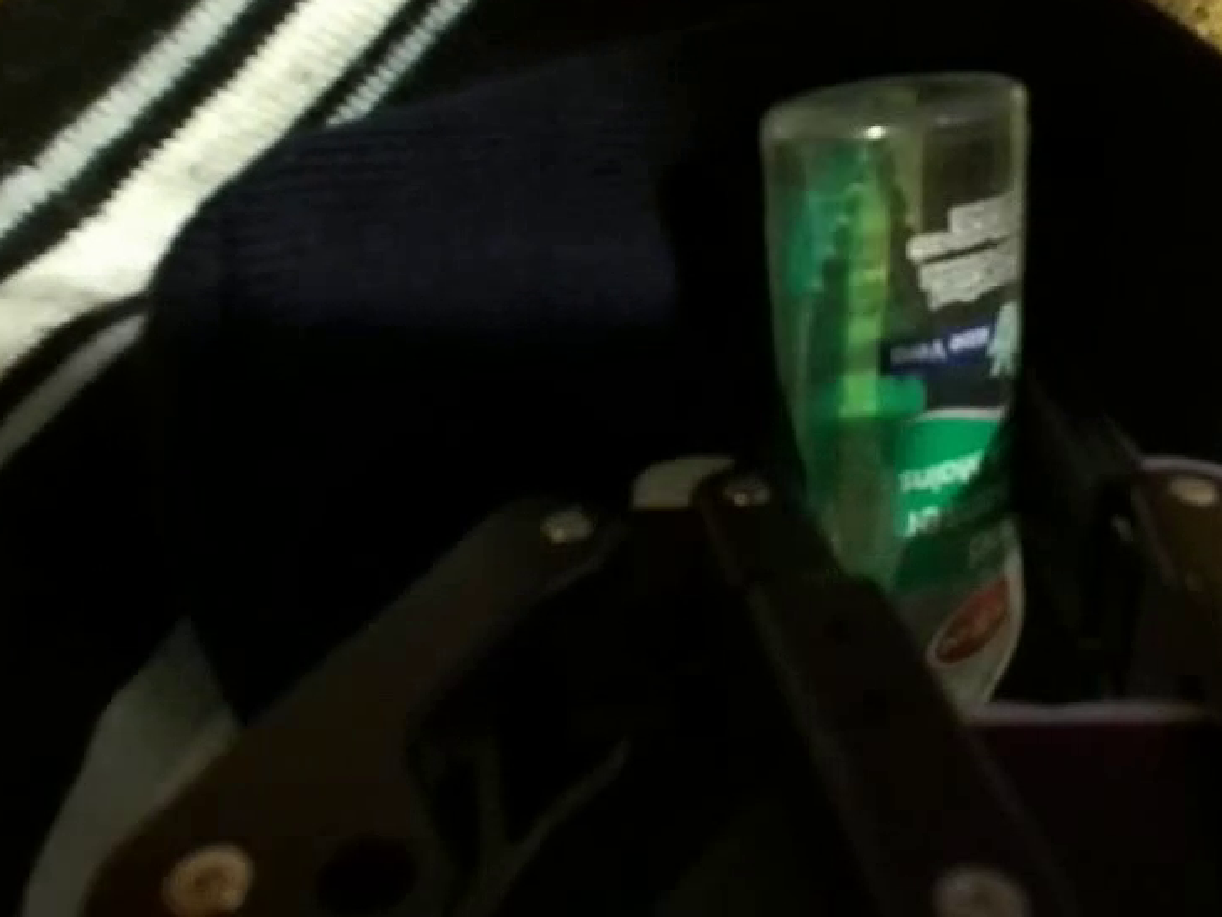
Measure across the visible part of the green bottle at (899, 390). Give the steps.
Physical size ≈ 2.8 cm
Edge pixels: (781, 390), (1013, 390)
Size in the image = 1013 - 781 = 232 px
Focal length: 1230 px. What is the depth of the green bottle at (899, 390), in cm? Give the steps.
Distance = focal length × physical size / size in the image = 1230 × 2.8 / 232 = 14.8 cm
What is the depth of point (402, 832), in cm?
8.4
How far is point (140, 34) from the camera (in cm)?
17.2
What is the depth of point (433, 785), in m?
0.092
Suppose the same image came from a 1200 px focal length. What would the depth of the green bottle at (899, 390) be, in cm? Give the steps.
Distance = focal length × physical size / size in the image = 1200 × 2.8 / 232 = 14.5 cm
